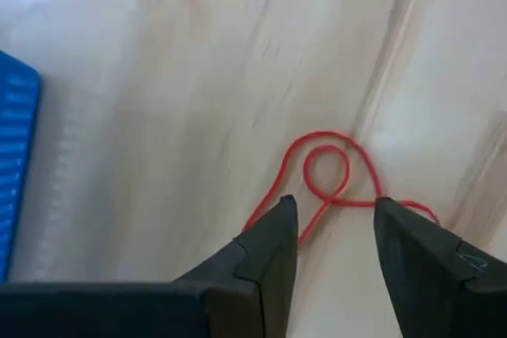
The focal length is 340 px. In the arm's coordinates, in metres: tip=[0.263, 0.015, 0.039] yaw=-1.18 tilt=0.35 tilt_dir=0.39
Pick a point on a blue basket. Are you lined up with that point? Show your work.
Blue basket: pixel (2, 80)
Spot straight below the gripper: (328, 193)
Gap right in the picture ≈ -0.129 m
Gap up in the picture ≈ 0.048 m
Picture right, in the arm's axes = (cos(yaw), sin(yaw)) = (cos(-1.18), sin(-1.18)) = (0.381, -0.925)
Picture up, in the arm's axes = (-sin(yaw), cos(yaw)) = (0.925, 0.381)
Move = gap right · picture right + gap up · picture up = -0.129 · (0.381, -0.925) + 0.048 · (0.925, 0.381) = (-0.005, 0.138) m
Target = tip + move = (0.263, 0.015) + (-0.005, 0.138) = (0.258, 0.153) m
Length of the move = √((-0.005)² + 0.138²) = 0.138 m
Lined up (within 0.02 m)? 0.138 ≥ 0.02, so no
